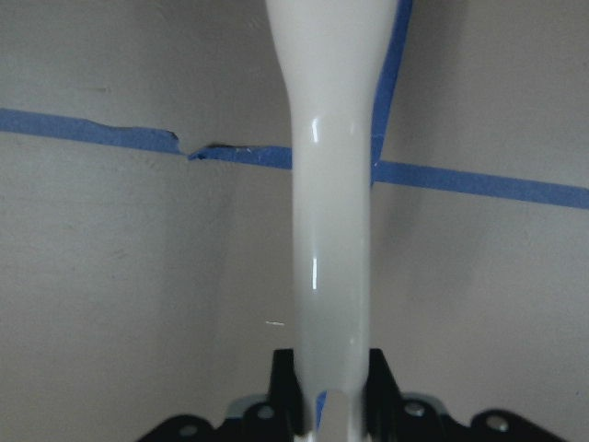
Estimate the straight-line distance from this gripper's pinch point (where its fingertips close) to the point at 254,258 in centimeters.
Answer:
7.2

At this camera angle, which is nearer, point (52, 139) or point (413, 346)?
point (52, 139)

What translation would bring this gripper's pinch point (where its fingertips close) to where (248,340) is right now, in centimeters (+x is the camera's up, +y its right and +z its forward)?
(-0.6, -3.8, 7.0)

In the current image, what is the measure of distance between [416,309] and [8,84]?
21.3cm

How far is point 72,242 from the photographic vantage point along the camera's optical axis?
0.205 m

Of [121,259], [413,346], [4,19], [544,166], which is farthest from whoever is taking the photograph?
[413,346]

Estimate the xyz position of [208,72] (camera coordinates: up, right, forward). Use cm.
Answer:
(5.9, -3.7, 17.3)

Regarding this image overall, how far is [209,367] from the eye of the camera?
238mm

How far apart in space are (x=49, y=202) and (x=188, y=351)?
104mm

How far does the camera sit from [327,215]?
118mm

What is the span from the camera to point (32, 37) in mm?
168

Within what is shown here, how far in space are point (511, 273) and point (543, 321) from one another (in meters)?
0.038

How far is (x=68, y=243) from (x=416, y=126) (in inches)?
6.75

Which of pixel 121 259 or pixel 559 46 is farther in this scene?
pixel 121 259

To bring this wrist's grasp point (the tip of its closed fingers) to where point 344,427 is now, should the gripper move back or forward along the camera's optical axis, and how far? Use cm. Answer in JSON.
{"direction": "back", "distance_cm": 2.7}

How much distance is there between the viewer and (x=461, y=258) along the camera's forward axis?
0.208 m

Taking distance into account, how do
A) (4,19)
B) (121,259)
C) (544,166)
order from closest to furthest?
1. (4,19)
2. (544,166)
3. (121,259)

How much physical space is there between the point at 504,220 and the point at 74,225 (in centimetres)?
20.3

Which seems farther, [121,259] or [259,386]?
[259,386]

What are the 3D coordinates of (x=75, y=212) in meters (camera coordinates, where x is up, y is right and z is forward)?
(0.003, -0.105, 0.199)

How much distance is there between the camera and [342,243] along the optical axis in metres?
0.120

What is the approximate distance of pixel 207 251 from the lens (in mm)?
207

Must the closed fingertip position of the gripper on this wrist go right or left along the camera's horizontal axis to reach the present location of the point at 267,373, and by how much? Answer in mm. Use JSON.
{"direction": "left", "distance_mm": 29}

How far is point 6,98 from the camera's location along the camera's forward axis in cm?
17.8

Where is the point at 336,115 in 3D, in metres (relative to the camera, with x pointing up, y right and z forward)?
(0.027, 0.010, 0.113)

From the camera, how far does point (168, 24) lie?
16.6cm
